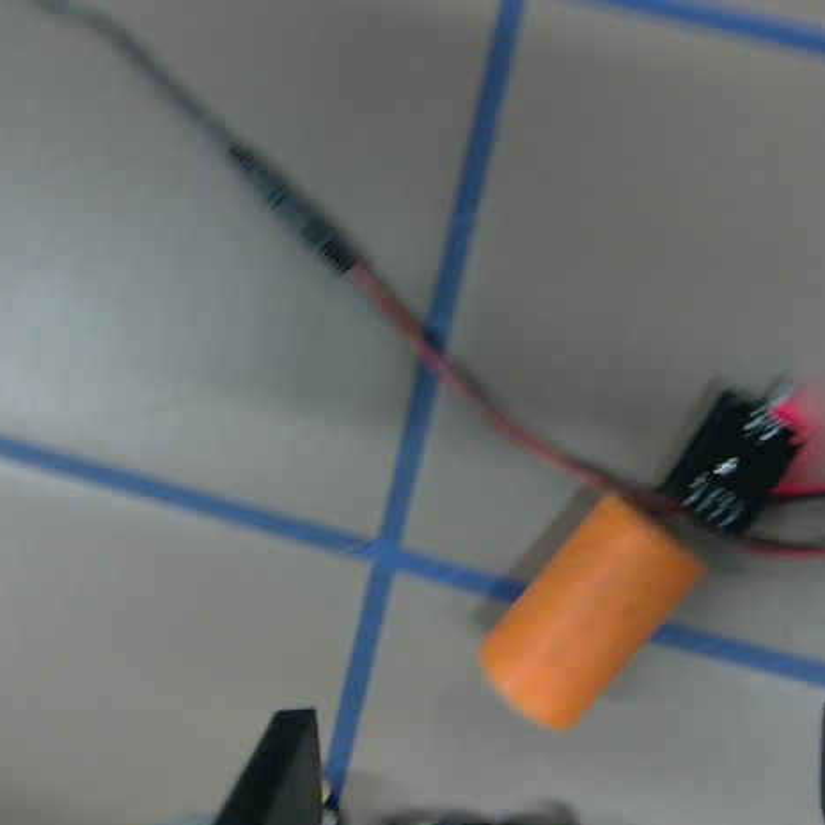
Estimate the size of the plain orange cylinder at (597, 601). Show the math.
Physical size ≈ 8.1 cm
Opposite edges: (510, 704), (661, 527)
Size in pixels = √((661 - 510)² + (704 - 527)²) = 233 px
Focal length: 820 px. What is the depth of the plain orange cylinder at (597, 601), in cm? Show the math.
Depth = focal length × physical size / size in pixels = 820 × 8.1 / 233 = 28.5 cm
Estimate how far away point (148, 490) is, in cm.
32.8
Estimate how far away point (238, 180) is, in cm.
31.5
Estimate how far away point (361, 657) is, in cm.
32.6
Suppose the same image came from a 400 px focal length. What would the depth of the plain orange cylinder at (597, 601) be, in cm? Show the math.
Depth = focal length × physical size / size in pixels = 400 × 8.1 / 233 = 13.9 cm
